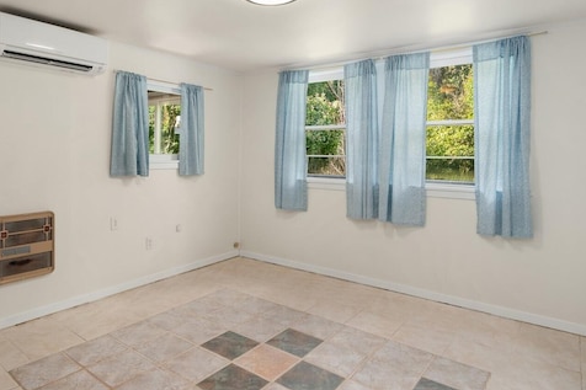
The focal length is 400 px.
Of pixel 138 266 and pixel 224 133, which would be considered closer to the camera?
pixel 138 266

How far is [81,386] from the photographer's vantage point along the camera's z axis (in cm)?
221

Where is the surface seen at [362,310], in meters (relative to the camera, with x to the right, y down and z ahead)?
(0.62, 1.06, 3.69)

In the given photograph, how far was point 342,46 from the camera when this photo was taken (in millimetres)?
4032

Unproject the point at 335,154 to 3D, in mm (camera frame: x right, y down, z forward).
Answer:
(478, -465, 4805)

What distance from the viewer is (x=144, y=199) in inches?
162

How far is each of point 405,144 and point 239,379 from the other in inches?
107

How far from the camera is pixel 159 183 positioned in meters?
4.27

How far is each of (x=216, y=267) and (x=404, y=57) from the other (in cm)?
311

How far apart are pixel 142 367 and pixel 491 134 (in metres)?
3.35

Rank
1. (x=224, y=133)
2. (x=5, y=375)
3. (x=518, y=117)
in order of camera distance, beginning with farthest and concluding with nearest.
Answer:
(x=224, y=133)
(x=518, y=117)
(x=5, y=375)

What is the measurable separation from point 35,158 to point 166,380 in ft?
6.98

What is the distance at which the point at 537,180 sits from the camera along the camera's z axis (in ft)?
11.6

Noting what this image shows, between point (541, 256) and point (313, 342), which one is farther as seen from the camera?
point (541, 256)

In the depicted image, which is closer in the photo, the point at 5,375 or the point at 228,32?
the point at 5,375

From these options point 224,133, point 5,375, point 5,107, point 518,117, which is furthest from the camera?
point 224,133

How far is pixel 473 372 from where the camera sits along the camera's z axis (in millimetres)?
2683

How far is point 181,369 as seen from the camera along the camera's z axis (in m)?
2.48

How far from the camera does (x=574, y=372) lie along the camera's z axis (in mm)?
2767

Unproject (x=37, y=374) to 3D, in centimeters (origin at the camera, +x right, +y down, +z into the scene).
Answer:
(-159, 112, 230)

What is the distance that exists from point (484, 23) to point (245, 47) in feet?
6.77

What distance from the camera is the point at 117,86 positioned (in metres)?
3.72

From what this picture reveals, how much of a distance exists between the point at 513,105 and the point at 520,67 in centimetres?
30
